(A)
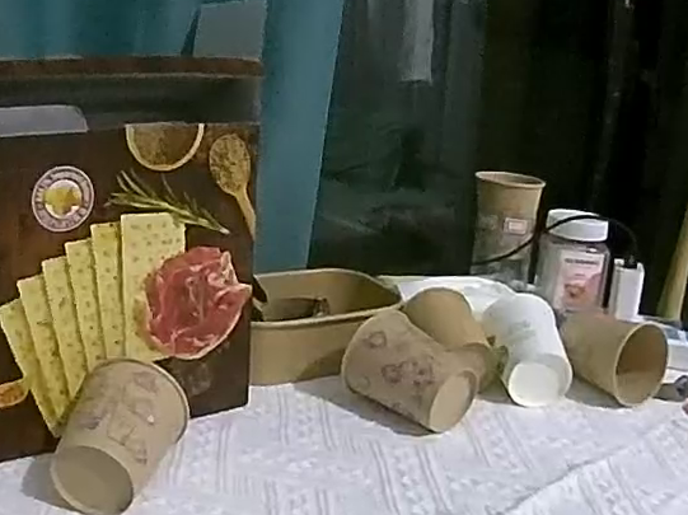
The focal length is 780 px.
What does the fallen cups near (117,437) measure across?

6.4 centimetres

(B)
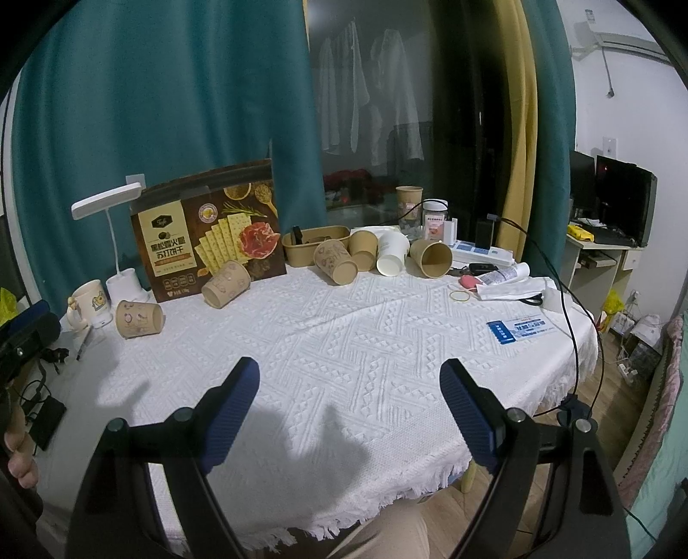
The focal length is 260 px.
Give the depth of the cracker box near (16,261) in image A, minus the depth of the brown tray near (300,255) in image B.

-15.0 centimetres

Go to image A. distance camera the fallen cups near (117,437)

43.9 centimetres

